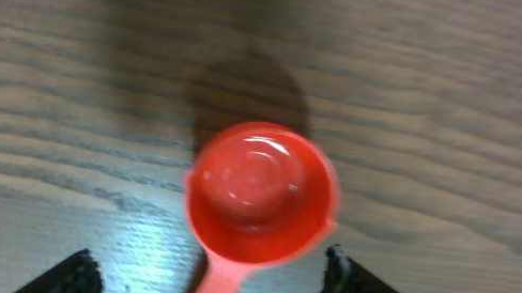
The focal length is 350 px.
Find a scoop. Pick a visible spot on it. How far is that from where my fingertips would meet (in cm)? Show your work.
Where the fingertips would meet: pixel (211, 274), depth ≈ 9.5 cm
Scoop: pixel (262, 194), depth ≈ 17.4 cm
Ahead = object depth - fingertip depth = 17.4 - 9.5 = 7.9 cm
Right of the fingertips ≈ 2.4 cm
Down from the fingertips ≈ -1.3 cm
Distance = sqrt(ahead^2 + right^2 + down^2) = sqrt(7.9^2 + 2.4^2 + (-1.3)^2) = 8.4 cm
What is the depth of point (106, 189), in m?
0.172
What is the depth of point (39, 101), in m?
0.162
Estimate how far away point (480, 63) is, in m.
0.176
